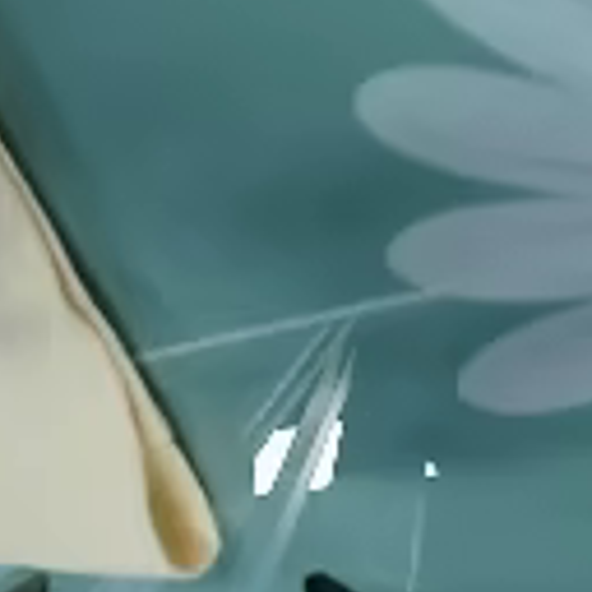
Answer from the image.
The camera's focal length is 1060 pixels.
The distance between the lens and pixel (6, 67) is 0.165 m.
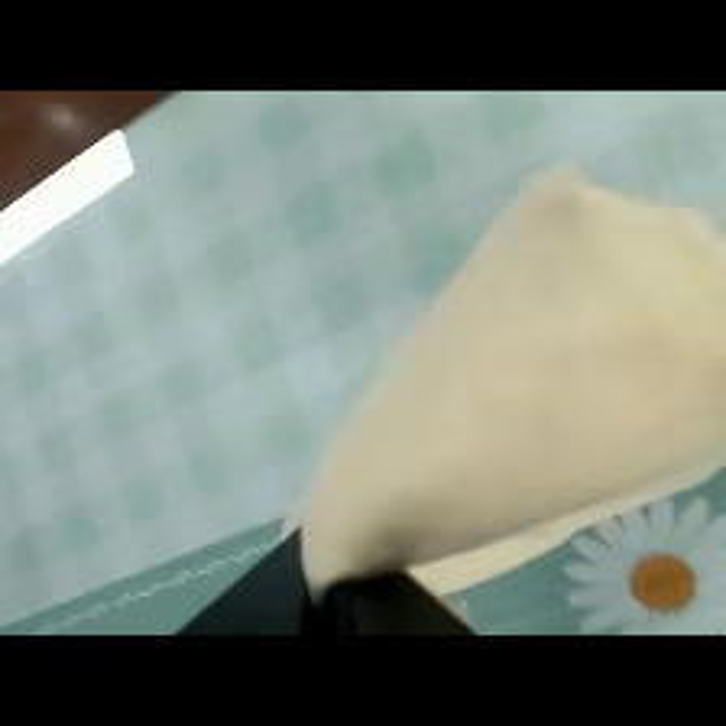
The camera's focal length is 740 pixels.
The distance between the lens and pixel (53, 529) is 0.716 m.
